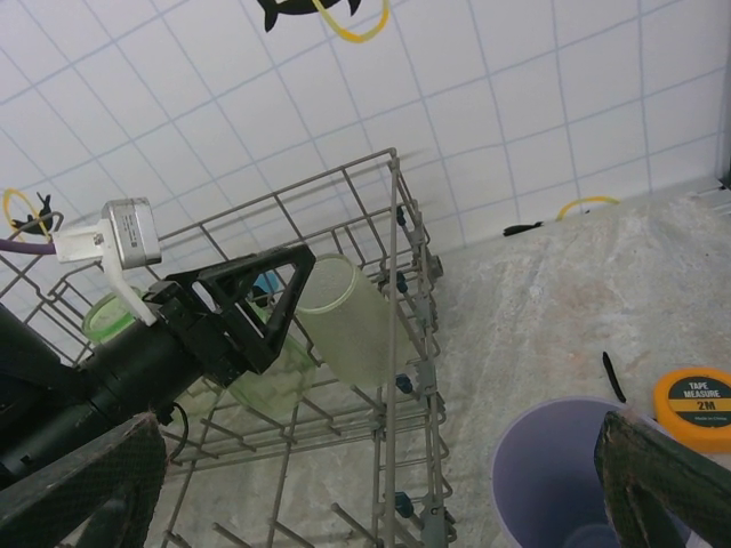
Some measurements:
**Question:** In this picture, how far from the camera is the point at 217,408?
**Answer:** Estimated at 48.4 cm.

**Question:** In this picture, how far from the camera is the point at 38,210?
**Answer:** Estimated at 60.8 cm.

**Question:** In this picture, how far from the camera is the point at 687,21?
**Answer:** Estimated at 42.0 cm.

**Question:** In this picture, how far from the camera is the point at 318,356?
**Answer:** Estimated at 50.9 cm.

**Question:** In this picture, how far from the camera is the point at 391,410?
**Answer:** Estimated at 23.5 cm.

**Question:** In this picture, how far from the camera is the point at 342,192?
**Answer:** Estimated at 56.3 cm.

